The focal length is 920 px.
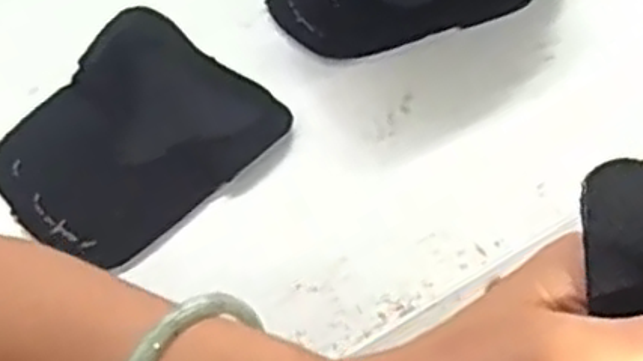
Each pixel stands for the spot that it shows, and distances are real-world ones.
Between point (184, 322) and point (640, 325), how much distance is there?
5.34 inches

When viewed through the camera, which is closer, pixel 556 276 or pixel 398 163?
pixel 556 276

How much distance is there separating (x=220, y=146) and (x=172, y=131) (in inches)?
1.00

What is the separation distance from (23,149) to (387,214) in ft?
0.603

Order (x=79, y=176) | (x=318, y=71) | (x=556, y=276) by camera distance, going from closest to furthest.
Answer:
(x=556, y=276) < (x=79, y=176) < (x=318, y=71)

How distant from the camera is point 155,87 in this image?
47.2cm

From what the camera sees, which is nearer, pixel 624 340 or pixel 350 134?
pixel 624 340

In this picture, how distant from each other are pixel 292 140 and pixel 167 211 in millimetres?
73

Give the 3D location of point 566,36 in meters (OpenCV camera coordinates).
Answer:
(0.142, -0.083, 0.527)

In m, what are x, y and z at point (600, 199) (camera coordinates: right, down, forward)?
(0.071, 0.005, 0.235)

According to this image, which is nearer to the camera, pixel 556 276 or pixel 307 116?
pixel 556 276

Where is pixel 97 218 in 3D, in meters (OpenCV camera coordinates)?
(-0.106, 0.018, 0.439)

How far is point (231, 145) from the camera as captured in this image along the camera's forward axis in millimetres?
459

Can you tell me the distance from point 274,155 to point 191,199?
1.88 inches

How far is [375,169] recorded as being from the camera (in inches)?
18.45

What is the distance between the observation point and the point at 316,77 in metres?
0.497

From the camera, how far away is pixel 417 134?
19.06 inches

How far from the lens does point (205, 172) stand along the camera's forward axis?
0.453 m

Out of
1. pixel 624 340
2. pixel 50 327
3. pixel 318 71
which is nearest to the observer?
pixel 624 340

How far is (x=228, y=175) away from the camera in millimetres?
456

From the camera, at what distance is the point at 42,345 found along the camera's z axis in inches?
12.23

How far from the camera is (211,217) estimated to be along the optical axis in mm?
446

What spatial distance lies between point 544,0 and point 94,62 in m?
0.262
